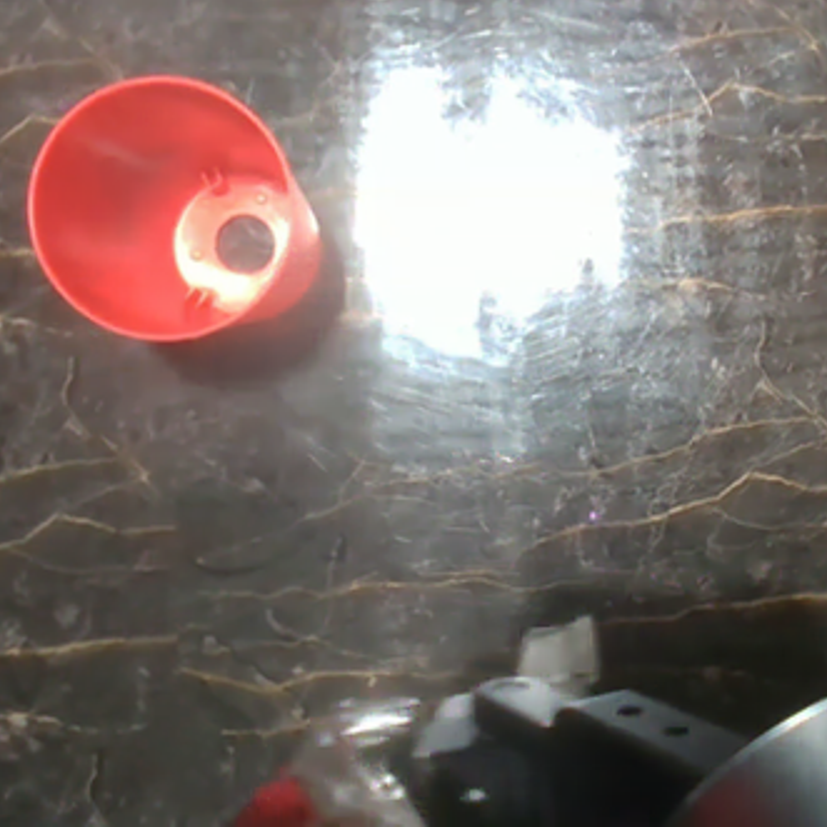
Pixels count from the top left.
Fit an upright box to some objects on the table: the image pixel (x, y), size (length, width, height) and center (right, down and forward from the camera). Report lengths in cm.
- red plastic cup: [131, 196], [7.2, 7.2, 8.8], [-7.0, -6.3, 38.9] cm

